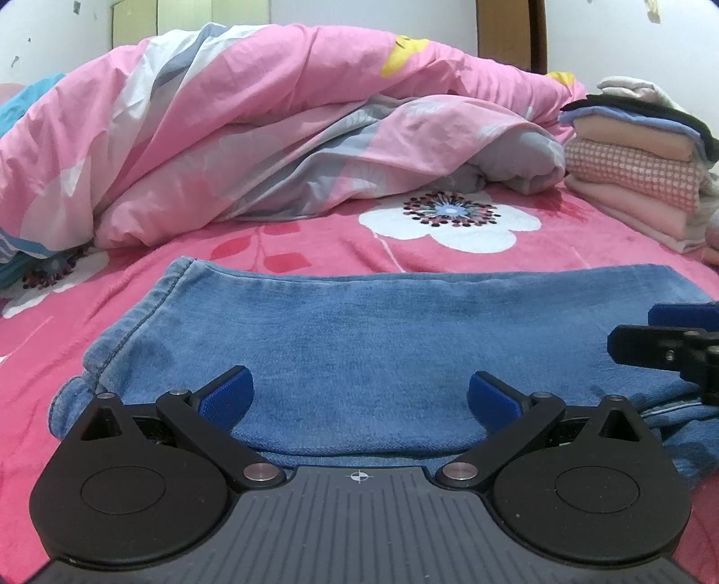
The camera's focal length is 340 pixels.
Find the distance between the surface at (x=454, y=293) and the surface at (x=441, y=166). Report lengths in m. 0.287
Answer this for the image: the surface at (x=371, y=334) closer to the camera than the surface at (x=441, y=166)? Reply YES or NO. YES
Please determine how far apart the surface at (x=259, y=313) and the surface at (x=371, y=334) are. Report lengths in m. 0.069
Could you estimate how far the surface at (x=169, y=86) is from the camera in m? 0.268
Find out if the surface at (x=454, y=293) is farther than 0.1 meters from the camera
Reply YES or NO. YES
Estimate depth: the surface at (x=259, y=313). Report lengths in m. 0.198
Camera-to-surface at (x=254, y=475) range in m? 0.060
